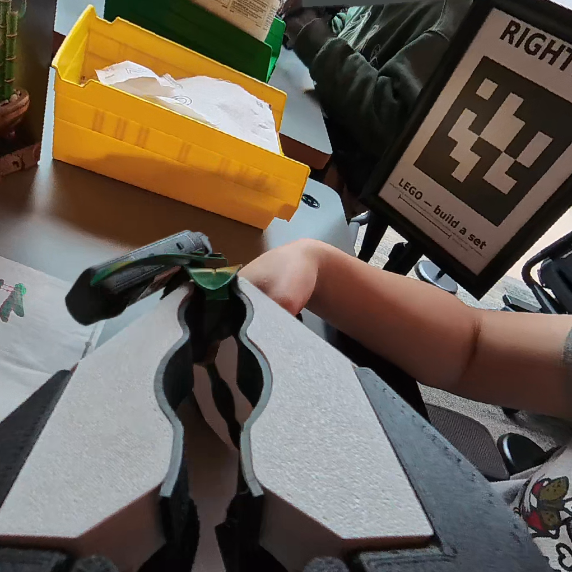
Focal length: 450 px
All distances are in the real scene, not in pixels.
d(the spot at pixel (422, 543), the spot at pixel (150, 252))	11.7 cm
the spot at pixel (358, 427) depth estimate	8.2 cm
the spot at pixel (150, 252) depth	14.9 cm
camera proximity the spot at pixel (422, 543) vs the spot at pixel (230, 500)	the spot at pixel (422, 543)
straight-line distance the spot at pixel (230, 500) to the spot at pixel (14, 184)	35.9 cm
the spot at pixel (157, 389) depth value	8.6 cm
